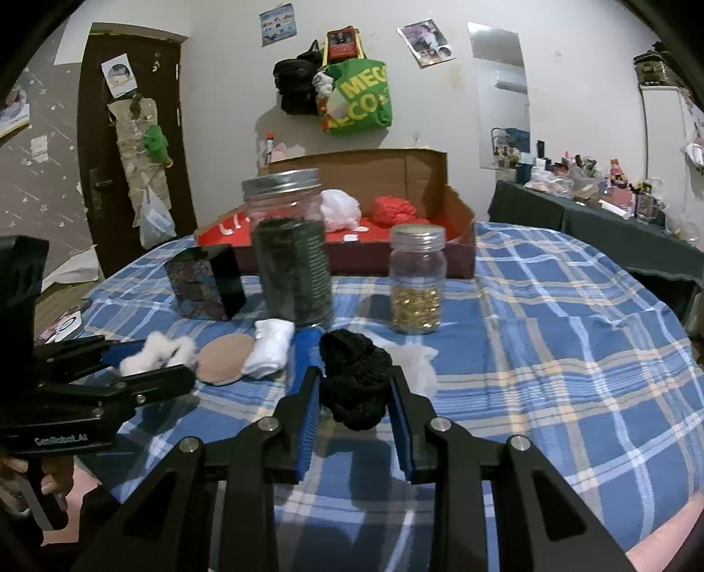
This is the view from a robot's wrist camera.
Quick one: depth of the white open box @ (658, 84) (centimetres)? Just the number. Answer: not in view
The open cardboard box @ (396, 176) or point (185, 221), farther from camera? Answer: point (185, 221)
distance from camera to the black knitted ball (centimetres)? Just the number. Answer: 10.0
